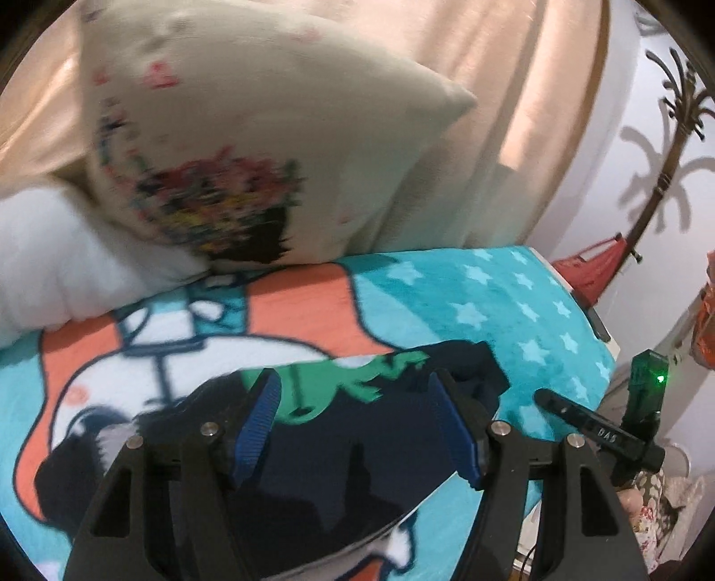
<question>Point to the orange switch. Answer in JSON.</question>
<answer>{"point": null}</answer>
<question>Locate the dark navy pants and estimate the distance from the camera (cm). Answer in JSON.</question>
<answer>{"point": [339, 452], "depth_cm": 19.4}</answer>
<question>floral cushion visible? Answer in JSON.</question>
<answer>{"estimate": true}</answer>
